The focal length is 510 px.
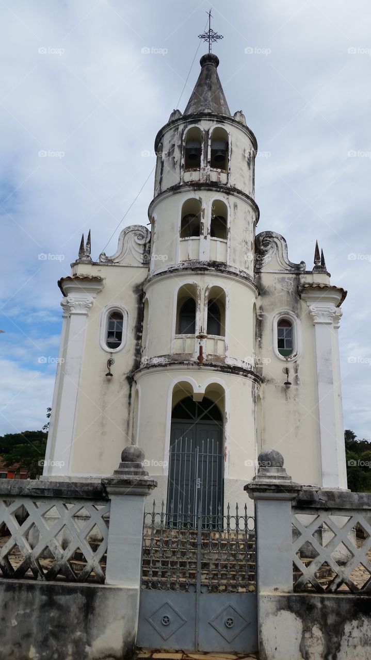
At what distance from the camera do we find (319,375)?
16734 millimetres

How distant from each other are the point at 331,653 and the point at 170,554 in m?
2.40

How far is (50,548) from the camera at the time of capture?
713 cm

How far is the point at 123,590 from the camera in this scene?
6.82 meters

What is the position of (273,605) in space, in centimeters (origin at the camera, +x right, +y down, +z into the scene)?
(117, 366, 678)

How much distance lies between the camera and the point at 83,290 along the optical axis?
17.9m

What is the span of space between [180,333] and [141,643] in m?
10.8

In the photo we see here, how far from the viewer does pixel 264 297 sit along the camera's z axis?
17938mm

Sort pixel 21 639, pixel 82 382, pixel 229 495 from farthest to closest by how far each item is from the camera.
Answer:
pixel 82 382 > pixel 229 495 > pixel 21 639

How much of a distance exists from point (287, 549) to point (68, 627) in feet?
10.1

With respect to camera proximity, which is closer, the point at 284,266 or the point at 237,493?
the point at 237,493

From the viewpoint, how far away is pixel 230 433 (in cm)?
1456

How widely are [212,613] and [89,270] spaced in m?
13.5

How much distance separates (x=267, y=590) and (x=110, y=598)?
2.11m

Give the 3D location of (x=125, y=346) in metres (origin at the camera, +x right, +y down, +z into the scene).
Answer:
(-2.02, 0.55, 17.23)

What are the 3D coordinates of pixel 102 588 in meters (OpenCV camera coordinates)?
(-1.11, 3.46, 6.83)

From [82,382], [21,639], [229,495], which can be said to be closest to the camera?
[21,639]

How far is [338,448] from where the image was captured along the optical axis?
16.0 metres

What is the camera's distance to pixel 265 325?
17.6m

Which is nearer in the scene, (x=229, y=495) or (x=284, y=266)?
(x=229, y=495)

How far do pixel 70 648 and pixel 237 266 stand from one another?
484 inches

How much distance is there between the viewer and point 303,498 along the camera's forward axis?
7.25m

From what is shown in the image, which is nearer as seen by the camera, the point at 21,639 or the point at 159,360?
the point at 21,639
